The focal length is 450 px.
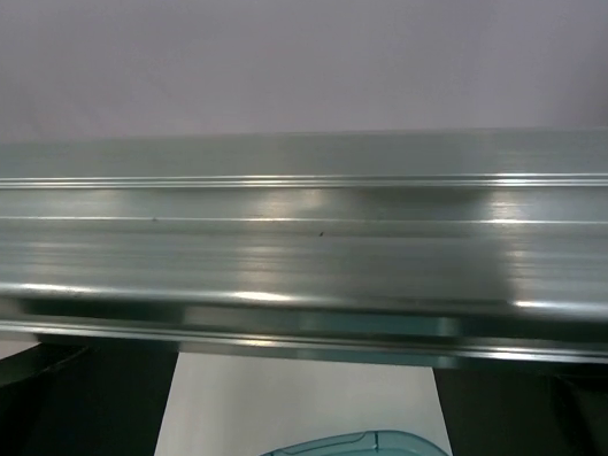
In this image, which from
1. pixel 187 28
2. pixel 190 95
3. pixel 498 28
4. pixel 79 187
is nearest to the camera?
pixel 79 187

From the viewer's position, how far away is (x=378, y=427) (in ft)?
1.646

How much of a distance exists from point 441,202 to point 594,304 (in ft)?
0.089

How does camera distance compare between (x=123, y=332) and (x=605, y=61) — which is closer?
(x=123, y=332)

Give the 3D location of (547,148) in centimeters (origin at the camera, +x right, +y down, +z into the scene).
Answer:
(4.4, -1.4, 7.9)

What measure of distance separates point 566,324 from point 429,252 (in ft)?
0.071

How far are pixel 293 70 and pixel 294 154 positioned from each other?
0.459 metres

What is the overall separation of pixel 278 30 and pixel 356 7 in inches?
3.34

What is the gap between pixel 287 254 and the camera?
0.074m

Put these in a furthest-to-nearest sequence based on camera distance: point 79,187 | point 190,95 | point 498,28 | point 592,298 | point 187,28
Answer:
point 190,95
point 187,28
point 498,28
point 79,187
point 592,298

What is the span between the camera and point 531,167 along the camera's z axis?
0.077 meters

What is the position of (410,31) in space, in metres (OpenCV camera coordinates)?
(0.109, -0.200, 0.455)

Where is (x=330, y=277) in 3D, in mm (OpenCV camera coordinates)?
(4, 8, 70)

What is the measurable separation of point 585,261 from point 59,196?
9.6 cm

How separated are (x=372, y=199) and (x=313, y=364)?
19.71 inches

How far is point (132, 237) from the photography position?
8.2 cm

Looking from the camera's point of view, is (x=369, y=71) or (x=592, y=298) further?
(x=369, y=71)

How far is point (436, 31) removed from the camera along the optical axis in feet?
1.481

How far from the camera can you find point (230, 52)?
500mm

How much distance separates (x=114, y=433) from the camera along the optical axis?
0.097 meters

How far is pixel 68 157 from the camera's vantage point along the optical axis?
0.099m

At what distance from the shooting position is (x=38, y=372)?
0.077 metres

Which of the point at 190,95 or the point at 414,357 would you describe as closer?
the point at 414,357
